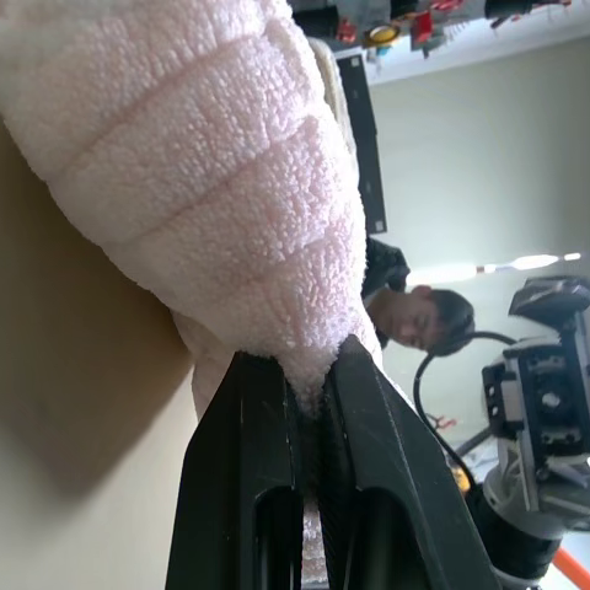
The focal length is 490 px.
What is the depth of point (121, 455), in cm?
10.2
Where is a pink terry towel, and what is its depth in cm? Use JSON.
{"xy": [210, 160], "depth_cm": 6.1}
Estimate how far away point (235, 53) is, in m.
0.06
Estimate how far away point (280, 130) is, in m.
0.06
